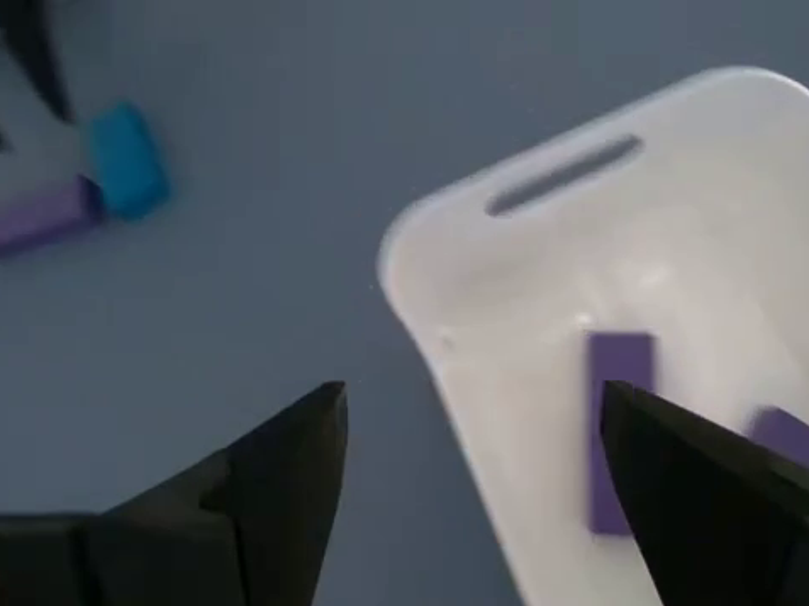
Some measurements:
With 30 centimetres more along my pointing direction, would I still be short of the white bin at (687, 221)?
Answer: no
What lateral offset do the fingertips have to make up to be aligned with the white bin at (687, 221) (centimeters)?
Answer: Around 10.2 centimetres right.
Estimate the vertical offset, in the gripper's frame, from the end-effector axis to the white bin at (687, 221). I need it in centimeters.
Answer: Moving 0.9 centimetres up aligns it.
